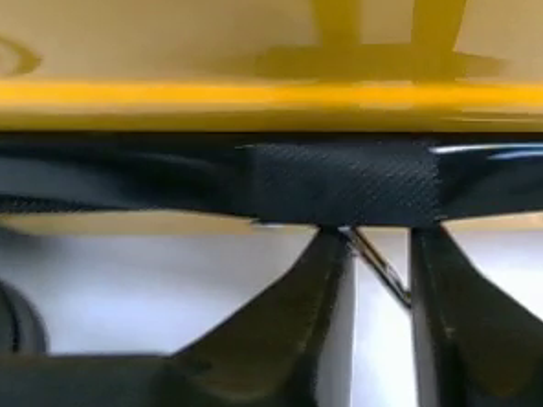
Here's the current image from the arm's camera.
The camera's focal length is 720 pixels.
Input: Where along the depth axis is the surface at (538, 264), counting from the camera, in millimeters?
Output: 231 mm
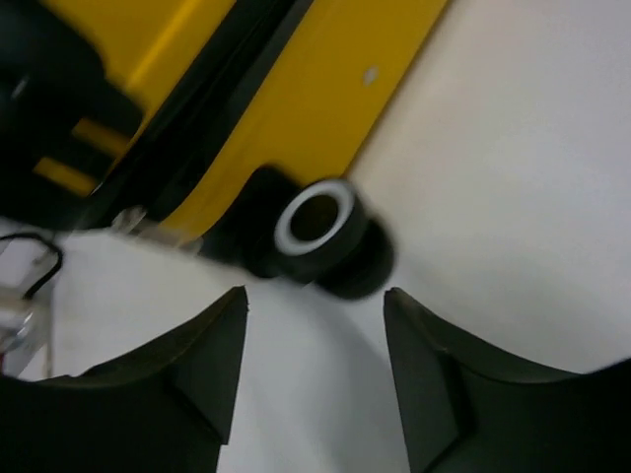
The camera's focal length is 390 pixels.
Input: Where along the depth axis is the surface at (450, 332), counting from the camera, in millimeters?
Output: 98 mm
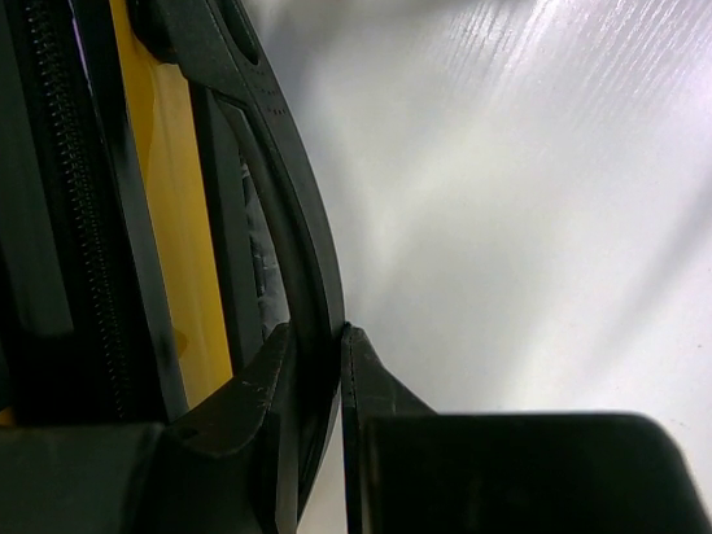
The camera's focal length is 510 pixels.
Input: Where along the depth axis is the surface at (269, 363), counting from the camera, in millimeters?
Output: 111 mm
